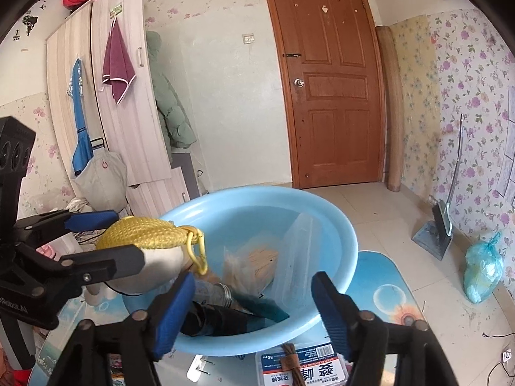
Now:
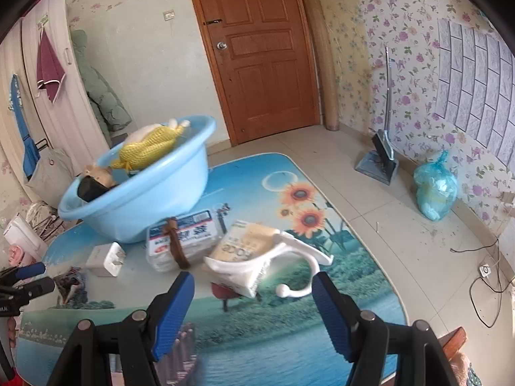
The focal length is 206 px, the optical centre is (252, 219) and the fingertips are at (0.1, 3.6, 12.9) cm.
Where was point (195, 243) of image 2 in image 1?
out of view
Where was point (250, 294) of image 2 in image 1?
out of view
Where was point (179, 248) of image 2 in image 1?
out of view
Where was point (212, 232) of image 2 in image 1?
[339, 375]
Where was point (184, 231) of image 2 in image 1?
[307, 369]
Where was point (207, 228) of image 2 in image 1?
[333, 368]
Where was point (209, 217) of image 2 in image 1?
[334, 352]
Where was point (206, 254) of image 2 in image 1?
out of view
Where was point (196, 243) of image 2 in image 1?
out of view
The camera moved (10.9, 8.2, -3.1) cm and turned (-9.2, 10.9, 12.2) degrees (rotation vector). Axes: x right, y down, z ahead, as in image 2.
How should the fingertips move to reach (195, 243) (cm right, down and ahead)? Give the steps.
In image 1: out of view, so can't triangulate
Depth by eye ≈ 18.2 cm
Right of the camera ≈ -5.2 cm
Down from the camera ≈ 2.2 cm
From the fingertips = (right, down, depth) - fingertips = (-5.2, 2.2, 18.2) - (0.1, 3.6, 12.9) = (-5.3, -1.4, 5.3) cm
Between the fingers? no
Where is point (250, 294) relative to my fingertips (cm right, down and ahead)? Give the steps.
In image 1: out of view, so can't triangulate
Depth by eye ≈ 15.4 cm
Right of the camera ≈ -0.2 cm
Down from the camera ≈ 5.9 cm
From the fingertips = (right, down, depth) - fingertips = (-0.2, 5.9, 15.4) - (0.1, 3.6, 12.9) = (-0.3, 2.3, 2.5) cm
Between the fingers? no
